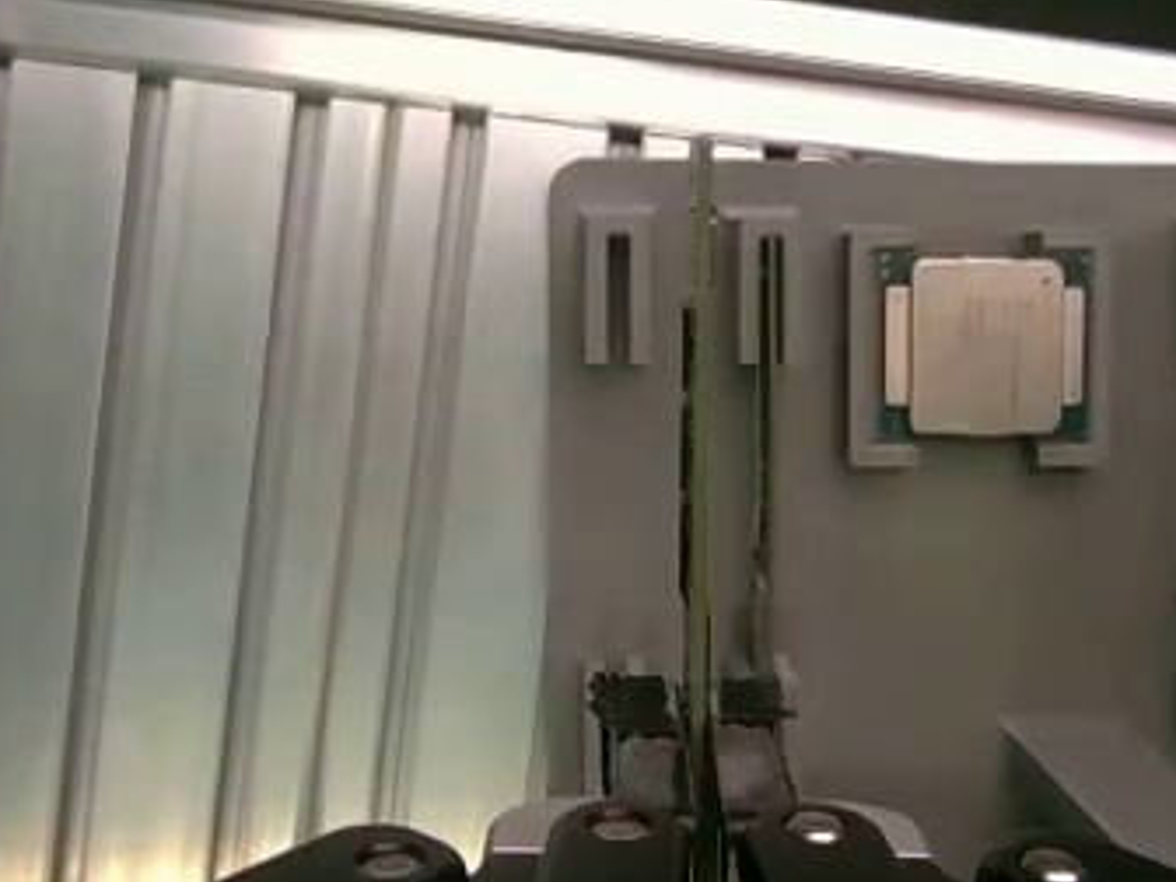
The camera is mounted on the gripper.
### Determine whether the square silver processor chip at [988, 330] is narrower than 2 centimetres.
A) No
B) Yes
A) No

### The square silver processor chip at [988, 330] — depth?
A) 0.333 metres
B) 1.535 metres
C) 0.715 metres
A) 0.333 metres

